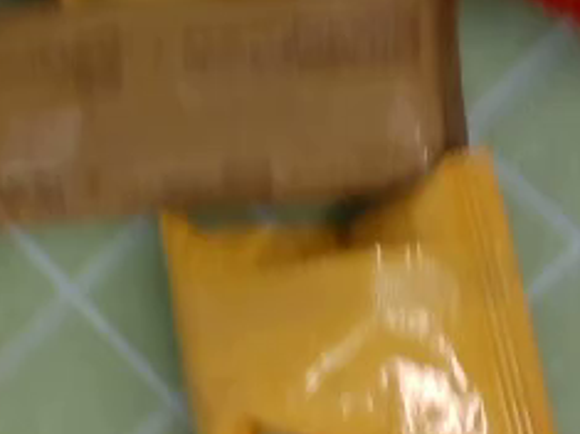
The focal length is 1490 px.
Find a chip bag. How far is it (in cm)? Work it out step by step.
Pixel: (373, 341)
Endpoints: (186, 366), (525, 300)
Size in the image = sqrt((525 - 186)**2 + (366 - 300)**2) = 345 px
Physical size ~ 7.3 cm
Depth = focal length * physical size / size in the image = 1490 * 7.3 / 345 = 31.5 cm
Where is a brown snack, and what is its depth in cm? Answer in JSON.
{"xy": [312, 87], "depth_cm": 34.0}
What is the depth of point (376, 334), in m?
0.31
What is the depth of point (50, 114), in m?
0.35
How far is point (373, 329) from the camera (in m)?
0.31
